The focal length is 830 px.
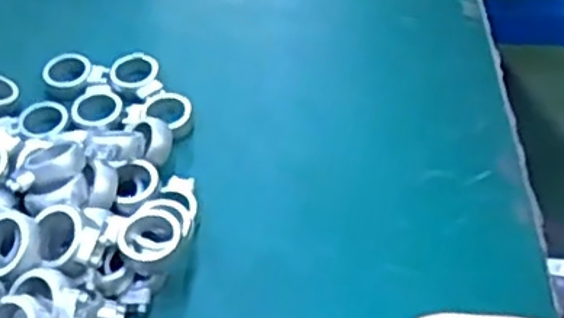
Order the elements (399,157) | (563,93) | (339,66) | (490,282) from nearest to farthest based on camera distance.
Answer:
(490,282) < (399,157) < (339,66) < (563,93)

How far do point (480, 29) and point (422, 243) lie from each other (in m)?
0.15

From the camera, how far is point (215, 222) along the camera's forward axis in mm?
373

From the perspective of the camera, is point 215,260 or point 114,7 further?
point 114,7

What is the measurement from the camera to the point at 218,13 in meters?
0.48

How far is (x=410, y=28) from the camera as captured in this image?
0.46 metres

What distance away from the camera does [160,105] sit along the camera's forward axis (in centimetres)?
41.3

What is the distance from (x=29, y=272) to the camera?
307mm

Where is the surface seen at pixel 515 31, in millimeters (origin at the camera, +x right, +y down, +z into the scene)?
(367, -202, 1333)

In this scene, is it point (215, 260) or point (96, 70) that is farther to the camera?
point (96, 70)

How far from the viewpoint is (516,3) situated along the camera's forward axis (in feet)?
4.27

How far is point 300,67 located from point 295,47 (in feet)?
0.06

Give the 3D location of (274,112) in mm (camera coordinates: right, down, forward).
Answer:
(-4, -24, 425)

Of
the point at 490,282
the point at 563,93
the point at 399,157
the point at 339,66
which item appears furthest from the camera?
the point at 563,93

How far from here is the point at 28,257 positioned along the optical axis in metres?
0.31

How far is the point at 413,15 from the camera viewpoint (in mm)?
468

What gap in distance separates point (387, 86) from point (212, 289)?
0.15 meters

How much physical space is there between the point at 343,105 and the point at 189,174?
0.09 meters

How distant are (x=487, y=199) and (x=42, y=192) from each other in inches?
7.69

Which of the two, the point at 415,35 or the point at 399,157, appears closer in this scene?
the point at 399,157

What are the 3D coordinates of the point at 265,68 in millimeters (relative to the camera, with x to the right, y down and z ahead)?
(-9, -49, 449)

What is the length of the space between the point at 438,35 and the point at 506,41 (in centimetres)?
93.3

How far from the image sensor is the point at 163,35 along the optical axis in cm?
46.7
